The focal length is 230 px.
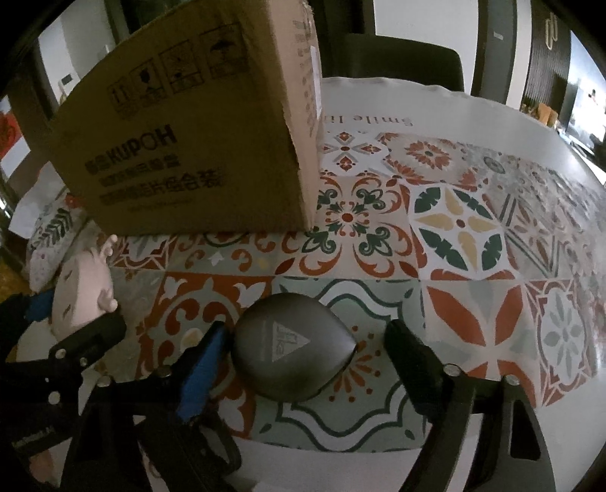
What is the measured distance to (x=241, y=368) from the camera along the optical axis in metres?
0.097

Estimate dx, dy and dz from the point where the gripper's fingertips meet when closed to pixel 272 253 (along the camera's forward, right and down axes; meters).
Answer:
(0.026, -0.024, -0.041)

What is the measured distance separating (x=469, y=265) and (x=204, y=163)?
0.174 m

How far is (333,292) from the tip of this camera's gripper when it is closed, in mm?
24

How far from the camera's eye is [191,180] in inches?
4.60

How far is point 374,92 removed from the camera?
0.319 metres

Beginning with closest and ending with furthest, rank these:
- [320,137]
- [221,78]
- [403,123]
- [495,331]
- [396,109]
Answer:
[221,78]
[495,331]
[320,137]
[403,123]
[396,109]

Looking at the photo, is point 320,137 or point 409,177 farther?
point 409,177

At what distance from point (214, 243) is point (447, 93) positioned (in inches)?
20.91

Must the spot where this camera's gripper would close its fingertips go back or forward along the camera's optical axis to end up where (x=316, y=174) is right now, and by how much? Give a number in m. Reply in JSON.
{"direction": "forward", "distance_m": 0.023}

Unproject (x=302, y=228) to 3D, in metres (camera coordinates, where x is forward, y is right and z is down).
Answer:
(0.148, -0.002, -0.021)

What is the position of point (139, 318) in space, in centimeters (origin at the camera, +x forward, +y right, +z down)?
(14.0, -12.6, 4.4)

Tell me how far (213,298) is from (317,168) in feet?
0.372

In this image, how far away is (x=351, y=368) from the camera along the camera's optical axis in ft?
0.363

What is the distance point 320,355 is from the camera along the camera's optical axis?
9.3 centimetres

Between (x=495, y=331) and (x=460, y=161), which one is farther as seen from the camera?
(x=460, y=161)

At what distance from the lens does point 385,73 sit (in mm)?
471

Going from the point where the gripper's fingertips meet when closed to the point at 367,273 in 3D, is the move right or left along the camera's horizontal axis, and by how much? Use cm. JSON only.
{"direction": "right", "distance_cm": 3.6}

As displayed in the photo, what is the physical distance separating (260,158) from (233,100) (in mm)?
32

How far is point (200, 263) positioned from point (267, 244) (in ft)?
0.173

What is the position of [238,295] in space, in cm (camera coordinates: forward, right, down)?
(14.1, -4.3, 2.2)

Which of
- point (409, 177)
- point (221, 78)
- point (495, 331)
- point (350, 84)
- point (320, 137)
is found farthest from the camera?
point (350, 84)

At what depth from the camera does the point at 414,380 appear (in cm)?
7.5

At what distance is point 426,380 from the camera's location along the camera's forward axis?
0.220 feet

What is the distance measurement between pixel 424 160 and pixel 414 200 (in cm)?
6.8

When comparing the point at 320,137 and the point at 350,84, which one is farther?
the point at 350,84

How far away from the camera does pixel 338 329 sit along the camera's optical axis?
0.100m
